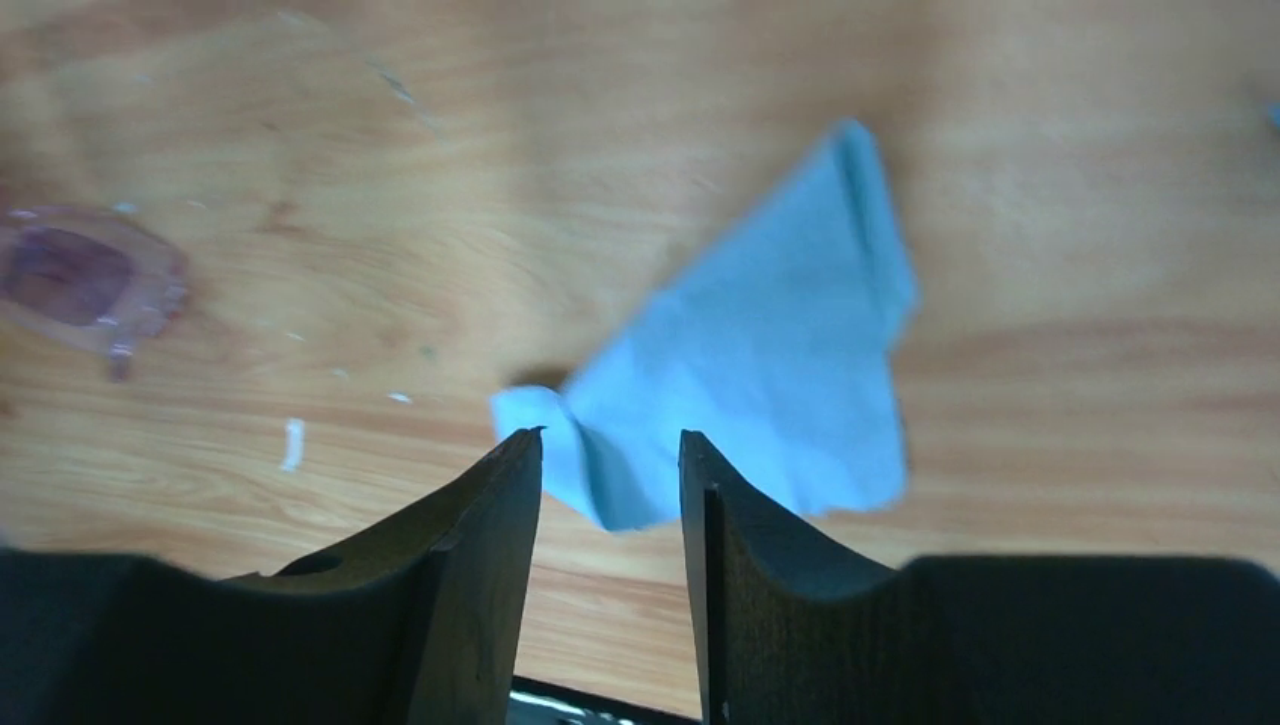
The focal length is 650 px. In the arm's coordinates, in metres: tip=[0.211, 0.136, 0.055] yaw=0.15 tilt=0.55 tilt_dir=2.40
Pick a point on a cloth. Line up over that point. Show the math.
Cloth: pixel (755, 363)
Where the gripper would land: (658, 379)
Gap right in the image ≈ 0.026 m
Gap up in the image ≈ 0.008 m
Image right, in the arm's axes = (cos(yaw), sin(yaw)) = (cos(0.15), sin(0.15)) = (0.989, 0.149)
Image up, in the arm's axes = (-sin(yaw), cos(yaw)) = (-0.149, 0.989)
Move = gap right * image right + gap up * image up = 0.026 * (0.989, 0.149) + 0.008 * (-0.149, 0.989) = (0.025, 0.012) m
New position = tip + move = (0.211, 0.136) + (0.025, 0.012) = (0.236, 0.148) m
Length of the move = sqrt(0.025^2 + 0.012^2) = 0.028 m
Lined up already (within 0.02 m)? 0.028 >= 0.02, so no
